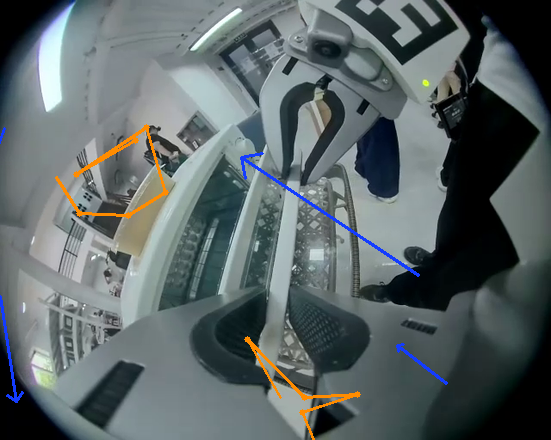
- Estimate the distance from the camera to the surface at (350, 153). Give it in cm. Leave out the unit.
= 121.4
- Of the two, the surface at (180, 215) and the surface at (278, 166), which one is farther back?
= surface at (180, 215)
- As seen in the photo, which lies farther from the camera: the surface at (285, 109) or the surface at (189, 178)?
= surface at (189, 178)
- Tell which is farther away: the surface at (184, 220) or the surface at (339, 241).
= surface at (339, 241)
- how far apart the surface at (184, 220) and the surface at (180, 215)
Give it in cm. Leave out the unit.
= 0.9
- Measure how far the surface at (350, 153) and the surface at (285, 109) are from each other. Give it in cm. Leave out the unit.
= 152.8
